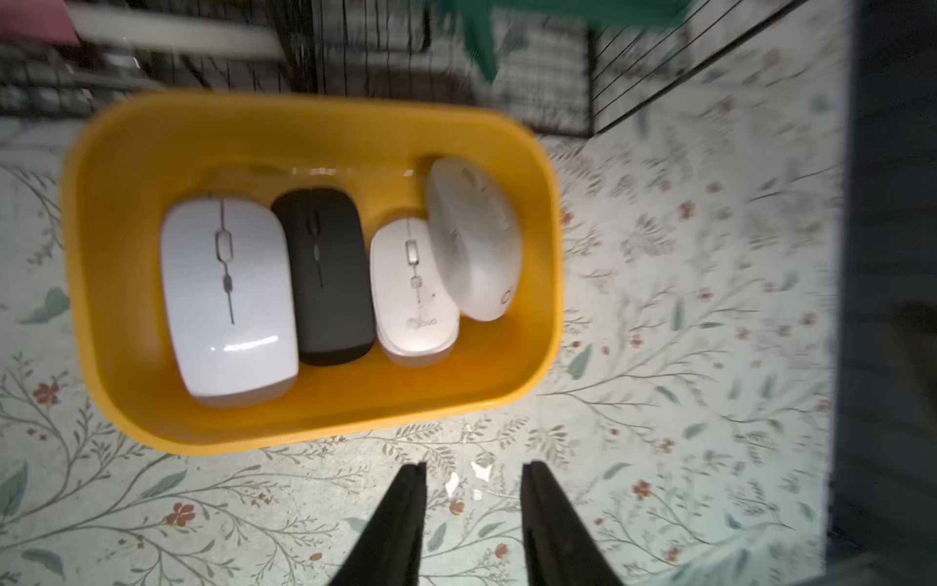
Operator: Vertically, in the gripper's view, how far is the black mouse near (317, 214) from the jaws' center line? Give it in centimetres. Format: JSON Use signs: + is down.
Robot: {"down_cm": -3.5}
Operator: How much does the wrist need to advance for the fingertips to be even with the top white mouse near (222, 242)? Give it in centimetres. Format: JSON
Robot: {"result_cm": 10.3}
Operator: What translation, sideways and vertical only, points the jaws at the top white mouse near (222, 242)? Give it in centimetres. Format: JSON Count right and down as positive.
Robot: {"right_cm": -12.9, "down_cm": -3.2}
Operator: need to line the fingers up with the black mouse near (317, 214), which way, left or right? Format: JSON
Robot: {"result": "left"}
Operator: After a 8.4 cm push forward along its pointing axis, is the end effector still shy of the black mouse near (317, 214)? Format: JSON
Robot: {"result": true}
